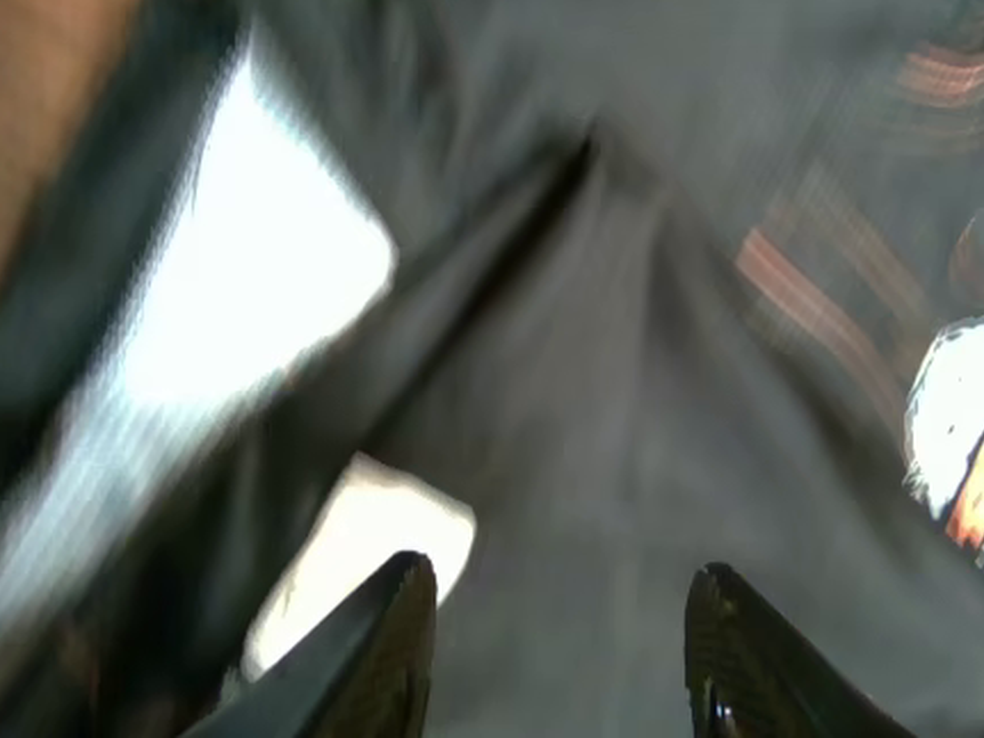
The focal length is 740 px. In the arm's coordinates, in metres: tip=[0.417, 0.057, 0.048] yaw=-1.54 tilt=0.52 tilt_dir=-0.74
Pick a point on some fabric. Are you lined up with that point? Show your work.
Fabric: pixel (825, 186)
Spot straight below the gripper: (456, 474)
Gap right in the picture ≈ 0.088 m
Gap up in the picture ≈ 0.060 m
Picture right, in the arm's axes = (cos(yaw), sin(yaw)) = (cos(-1.54), sin(-1.54)) = (0.031, -1.000)
Picture up, in the arm's axes = (-sin(yaw), cos(yaw)) = (1.000, 0.031)
Move = gap right × picture right + gap up × picture up = 0.088 × (0.031, -1.000) + 0.060 × (1.000, 0.031) = (0.063, -0.086) m
Target = tip + move = (0.417, 0.057) + (0.063, -0.086) = (0.480, -0.029) m
Distance to move = √(0.063² + (-0.086)²) = 0.107 m
Lined up (within 0.02 m)? 0.107 ≥ 0.02, so no
